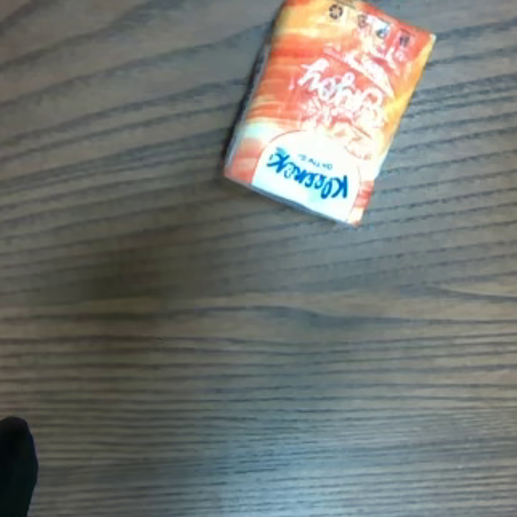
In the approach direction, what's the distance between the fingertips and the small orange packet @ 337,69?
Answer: 11.9 cm
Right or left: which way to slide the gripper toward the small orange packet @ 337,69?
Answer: Right
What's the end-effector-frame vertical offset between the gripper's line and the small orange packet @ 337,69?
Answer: 5.4 cm up
